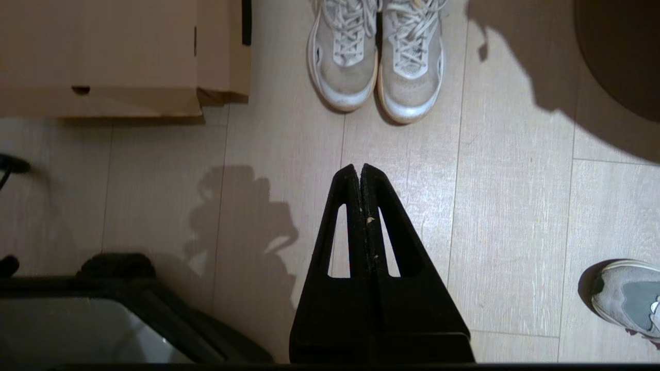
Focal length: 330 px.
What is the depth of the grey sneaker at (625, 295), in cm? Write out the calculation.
Actual span ≈ 10.8 cm
Endpoints: (625, 260), (625, 327)
Apparent span = 327 − 260 = 67 px
Distance = focal length × actual span / apparent span = 330 × 10.8 / 67 = 53.2 cm
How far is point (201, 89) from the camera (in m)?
0.474
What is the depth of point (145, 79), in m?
0.459
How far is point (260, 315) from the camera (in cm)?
58.4
